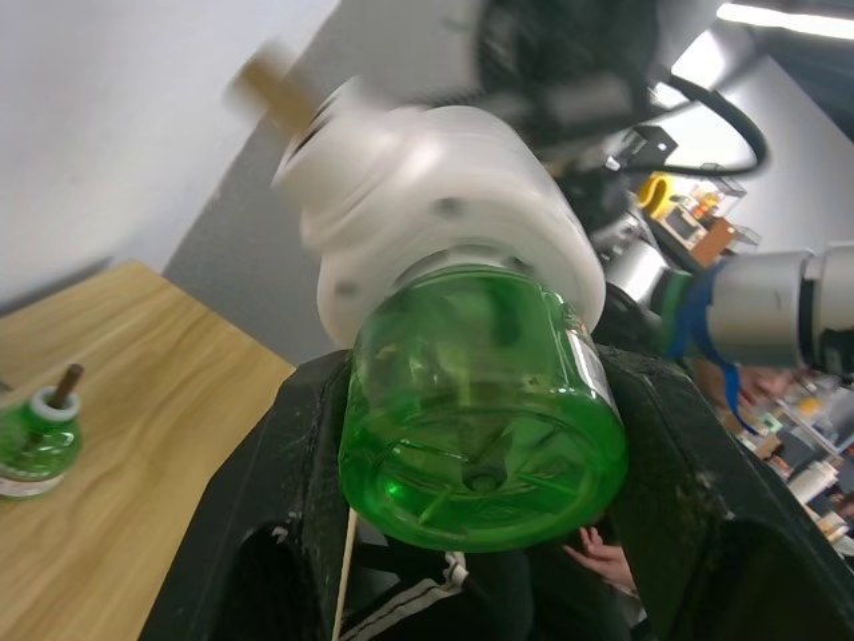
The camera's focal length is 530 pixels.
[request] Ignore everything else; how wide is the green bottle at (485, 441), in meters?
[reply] 0.037 meters
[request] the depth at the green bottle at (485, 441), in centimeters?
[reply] 7.3 centimeters
